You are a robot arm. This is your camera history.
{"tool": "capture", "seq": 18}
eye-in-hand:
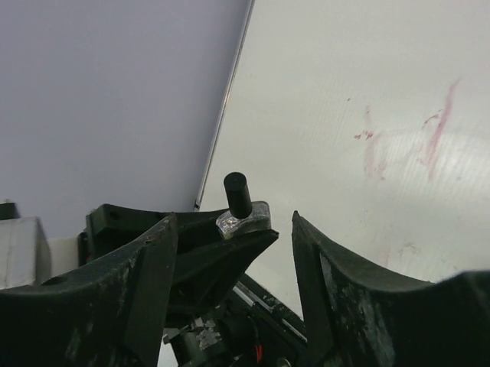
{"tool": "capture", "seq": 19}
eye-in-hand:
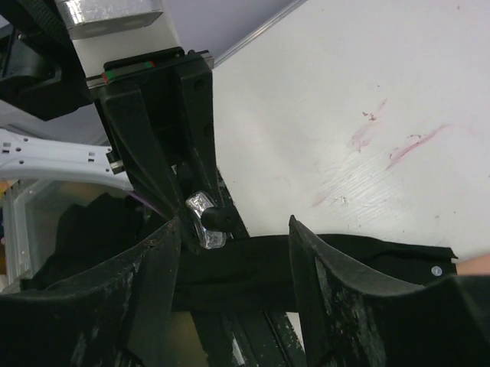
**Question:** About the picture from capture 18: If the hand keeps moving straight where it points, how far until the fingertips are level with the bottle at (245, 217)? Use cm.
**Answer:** 3.5 centimetres

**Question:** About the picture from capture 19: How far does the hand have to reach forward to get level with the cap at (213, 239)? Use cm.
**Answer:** 1.8 centimetres

